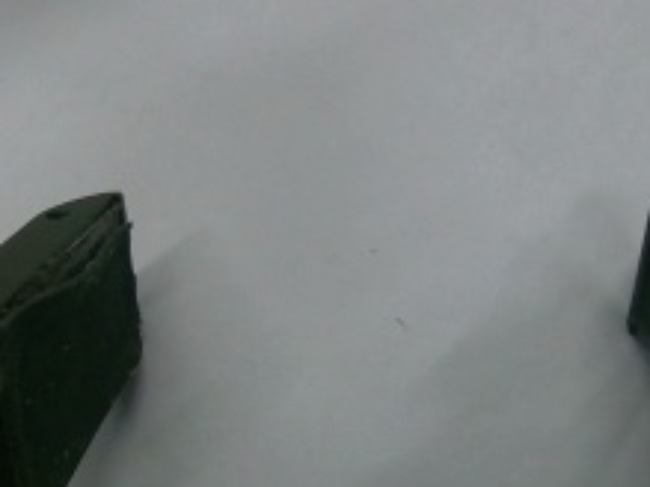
Find the depth of the point at (458, 48).
Answer: Close to 129 millimeters.
Find the distance between the point at (117, 414) and the point at (310, 188).
Answer: I'd say 49 millimeters.
the depth at the point at (517, 446)?
Answer: Its depth is about 96 millimeters.
i need the depth for the point at (506, 399)
Answer: 99 millimeters or so.
Checking: how far is the point at (310, 188) from my camera right now?
Answer: Depth: 116 millimeters.
